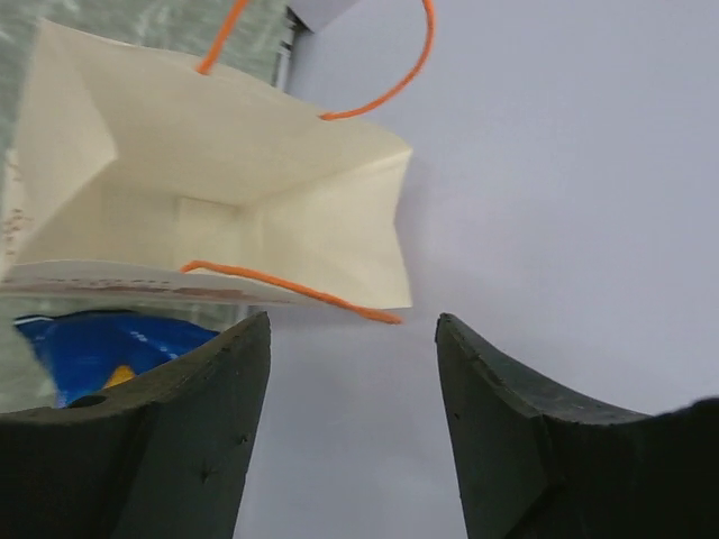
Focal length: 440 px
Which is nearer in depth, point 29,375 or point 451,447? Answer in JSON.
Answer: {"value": "point 451,447"}
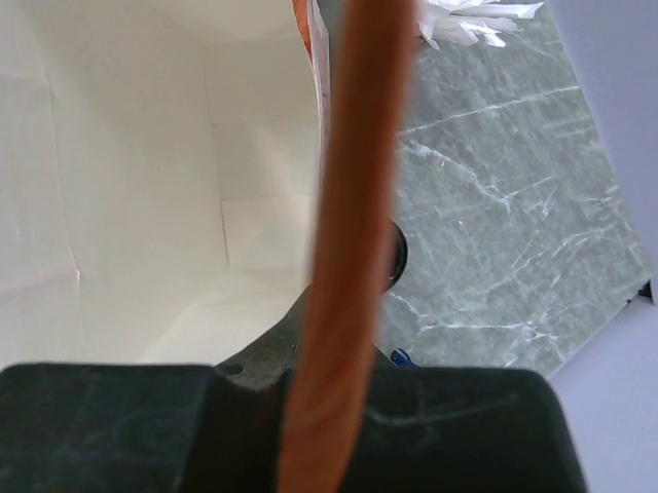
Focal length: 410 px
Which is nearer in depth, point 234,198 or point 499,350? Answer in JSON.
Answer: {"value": "point 234,198"}
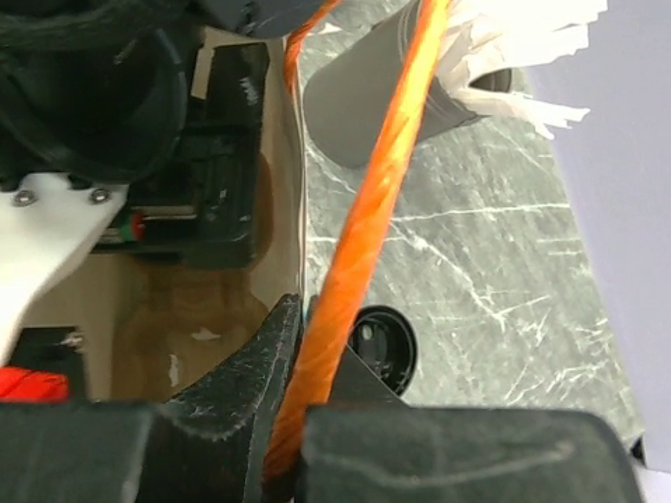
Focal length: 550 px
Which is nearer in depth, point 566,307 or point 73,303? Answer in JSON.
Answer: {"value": "point 73,303"}
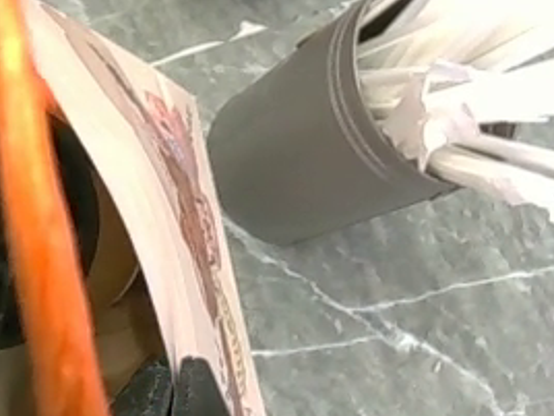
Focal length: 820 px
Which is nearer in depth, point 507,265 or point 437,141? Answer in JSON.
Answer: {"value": "point 437,141"}
